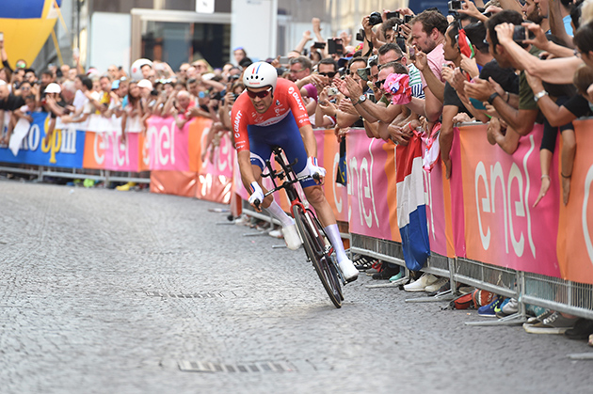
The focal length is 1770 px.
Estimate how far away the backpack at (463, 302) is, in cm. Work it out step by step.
Edges: (449, 306), (472, 299)
Physical size across the view ≈ 19.9 cm
Apparent size = √((472 − 449)² + (306 − 299)²) = 24 px
Depth = focal length × physical size / apparent size = 1770 × 19.9 / 24 = 1467.6 cm
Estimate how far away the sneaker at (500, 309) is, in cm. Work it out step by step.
Edges: (506, 298), (498, 317)
Physical size across the view ≈ 16.3 cm
Apparent size = √((506 − 498)² + (317 − 298)²) = 21 px
Depth = focal length × physical size / apparent size = 1770 × 16.3 / 21 = 1373.9 cm
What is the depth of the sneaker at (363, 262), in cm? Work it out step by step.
Edges: (352, 260), (373, 260)
Physical size across the view ≈ 23.2 cm
Apparent size = 373 − 352 = 21 px
Depth = focal length × physical size / apparent size = 1770 × 23.2 / 21 = 1955.4 cm
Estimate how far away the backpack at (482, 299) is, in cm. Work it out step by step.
Edges: (471, 296), (493, 296)
Physical size across the view ≈ 18.2 cm
Apparent size = 493 − 471 = 22 px
Depth = focal length × physical size / apparent size = 1770 × 18.2 / 22 = 1464.3 cm
